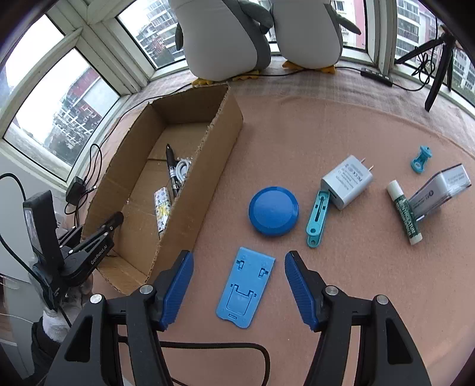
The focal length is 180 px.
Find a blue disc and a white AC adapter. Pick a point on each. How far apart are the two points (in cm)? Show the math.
Blue disc: at (274, 207), depth ≈ 17.6 cm
White AC adapter: at (350, 177), depth ≈ 15.2 cm
Offset in the image plane ≈ 7.8 cm
Depth offset = 17.6 − 15.2 = 2.4 cm
Total distance = √(offset in the image plane² + depth offset²) = √(7.8² + 2.4²) = 8.2 cm
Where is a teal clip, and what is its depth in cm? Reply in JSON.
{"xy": [315, 224], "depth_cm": 14.8}
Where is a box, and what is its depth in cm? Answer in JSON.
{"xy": [200, 122], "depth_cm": 27.3}
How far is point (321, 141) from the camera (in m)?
0.20
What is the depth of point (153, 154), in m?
0.28
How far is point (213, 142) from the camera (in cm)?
17.9
